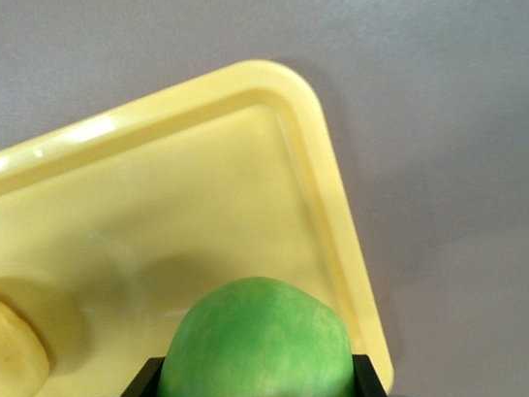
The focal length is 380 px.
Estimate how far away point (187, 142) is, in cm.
23.8
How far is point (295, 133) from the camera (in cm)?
22.1
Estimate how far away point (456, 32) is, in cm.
22.1
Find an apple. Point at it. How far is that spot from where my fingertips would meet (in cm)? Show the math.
Where the fingertips would meet: at (258, 368), depth ~ 16.4 cm
Apple: at (256, 385), depth ~ 11.5 cm
Forward = object depth - fingertip depth = 11.5 - 16.4 = -4.9 cm
Right of the fingertips ~ 0.3 cm
Down from the fingertips ~ -1.2 cm
Distance = sqrt(forward**2 + right**2 + down**2) = sqrt((-4.9)**2 + 0.3**2 + (-1.2)**2) = 5.1 cm
